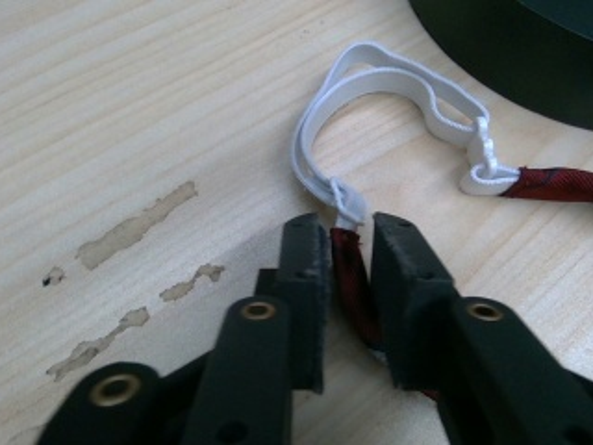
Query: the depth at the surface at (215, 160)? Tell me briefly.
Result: 12.6 cm from the camera.
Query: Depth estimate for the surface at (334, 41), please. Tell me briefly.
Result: 14.1 cm, roughly.
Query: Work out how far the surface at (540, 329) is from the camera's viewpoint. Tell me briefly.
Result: Somewhere near 10.6 cm.
